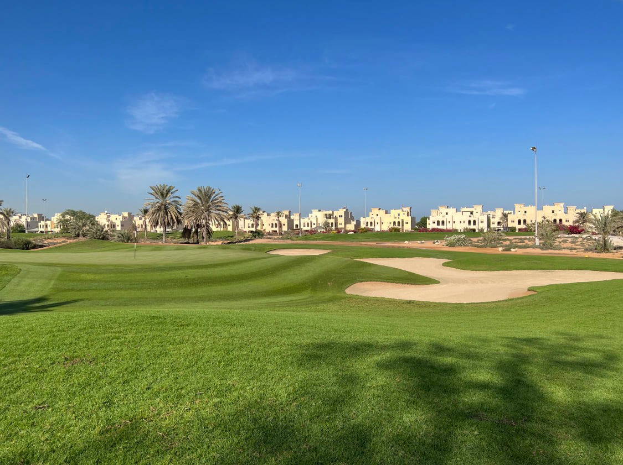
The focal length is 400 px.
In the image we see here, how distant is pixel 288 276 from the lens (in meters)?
24.2

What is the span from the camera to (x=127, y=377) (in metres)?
5.52

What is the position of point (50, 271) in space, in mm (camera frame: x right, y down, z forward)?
(-14255, 2114, 21750)

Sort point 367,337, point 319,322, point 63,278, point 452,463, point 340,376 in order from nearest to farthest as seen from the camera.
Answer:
point 452,463, point 340,376, point 367,337, point 319,322, point 63,278

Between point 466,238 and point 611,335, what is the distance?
5894cm

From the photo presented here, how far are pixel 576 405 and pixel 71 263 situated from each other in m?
28.4

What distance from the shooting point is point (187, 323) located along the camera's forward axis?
8133 mm

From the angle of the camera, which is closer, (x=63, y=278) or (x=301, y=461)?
(x=301, y=461)

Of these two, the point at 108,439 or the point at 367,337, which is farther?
the point at 367,337

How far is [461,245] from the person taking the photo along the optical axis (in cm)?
6406

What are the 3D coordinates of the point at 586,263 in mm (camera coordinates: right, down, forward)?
(21652, 2445, 31438)

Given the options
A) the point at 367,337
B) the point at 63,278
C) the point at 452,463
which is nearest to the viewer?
the point at 452,463

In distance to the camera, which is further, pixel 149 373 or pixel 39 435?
pixel 149 373

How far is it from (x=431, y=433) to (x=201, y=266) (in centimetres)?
2236

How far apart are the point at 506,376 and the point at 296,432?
3.64m

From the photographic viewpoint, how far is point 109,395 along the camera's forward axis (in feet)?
16.7

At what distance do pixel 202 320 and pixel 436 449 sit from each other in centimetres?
565

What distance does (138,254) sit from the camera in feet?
113

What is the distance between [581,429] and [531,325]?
315 inches

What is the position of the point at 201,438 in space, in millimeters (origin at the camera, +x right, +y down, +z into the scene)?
(-1211, 2276, 4406)

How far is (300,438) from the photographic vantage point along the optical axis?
445 cm

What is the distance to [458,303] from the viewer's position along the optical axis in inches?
751

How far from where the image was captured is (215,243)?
243 ft
